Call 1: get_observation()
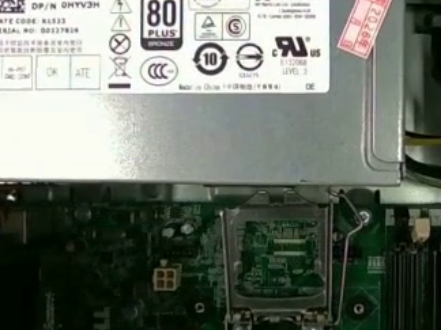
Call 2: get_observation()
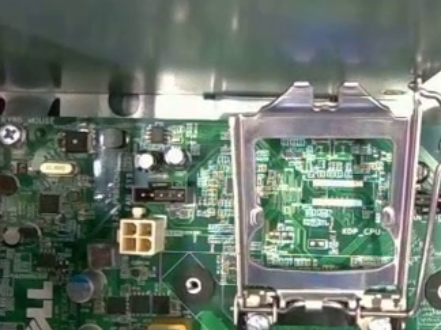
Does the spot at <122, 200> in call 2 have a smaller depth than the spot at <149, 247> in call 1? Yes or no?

Yes

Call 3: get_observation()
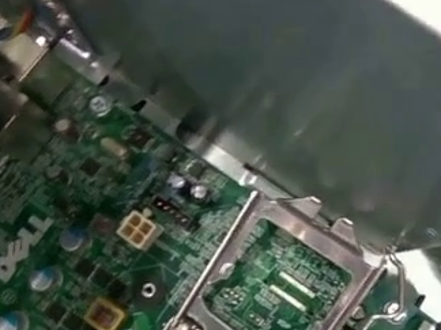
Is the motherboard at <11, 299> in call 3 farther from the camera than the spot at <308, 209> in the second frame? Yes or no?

Yes

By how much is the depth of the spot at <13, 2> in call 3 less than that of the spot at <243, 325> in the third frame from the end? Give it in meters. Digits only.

0.070

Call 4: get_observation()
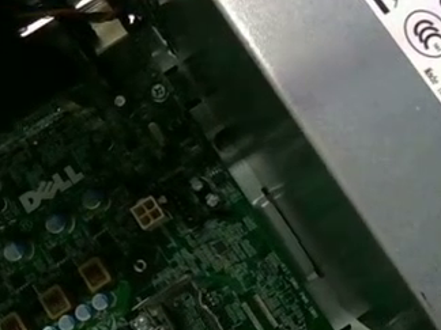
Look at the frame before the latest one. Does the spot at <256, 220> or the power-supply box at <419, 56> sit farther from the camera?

spot at <256, 220>

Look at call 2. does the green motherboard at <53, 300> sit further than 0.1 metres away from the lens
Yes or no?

Yes

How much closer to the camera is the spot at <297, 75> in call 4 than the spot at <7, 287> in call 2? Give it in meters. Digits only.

0.090

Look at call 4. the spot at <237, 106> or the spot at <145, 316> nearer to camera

spot at <237, 106>

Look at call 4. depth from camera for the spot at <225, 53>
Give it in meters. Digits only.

0.103

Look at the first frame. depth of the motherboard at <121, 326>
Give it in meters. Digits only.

0.258

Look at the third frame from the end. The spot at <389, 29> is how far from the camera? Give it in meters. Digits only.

0.093

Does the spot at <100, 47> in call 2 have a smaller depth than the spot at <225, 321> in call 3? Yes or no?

Yes

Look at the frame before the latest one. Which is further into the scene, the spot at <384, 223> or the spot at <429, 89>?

spot at <384, 223>

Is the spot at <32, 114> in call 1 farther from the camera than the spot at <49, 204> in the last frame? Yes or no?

No

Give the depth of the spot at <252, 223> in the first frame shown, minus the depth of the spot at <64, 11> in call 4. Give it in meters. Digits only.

0.062

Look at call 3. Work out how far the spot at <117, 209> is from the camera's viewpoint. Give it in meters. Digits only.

0.200

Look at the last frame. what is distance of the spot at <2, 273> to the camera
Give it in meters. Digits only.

0.222

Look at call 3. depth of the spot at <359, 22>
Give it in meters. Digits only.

0.068

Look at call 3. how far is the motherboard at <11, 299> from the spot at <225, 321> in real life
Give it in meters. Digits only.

0.075

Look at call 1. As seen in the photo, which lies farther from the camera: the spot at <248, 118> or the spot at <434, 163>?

spot at <434, 163>

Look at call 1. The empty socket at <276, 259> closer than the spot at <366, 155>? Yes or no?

No

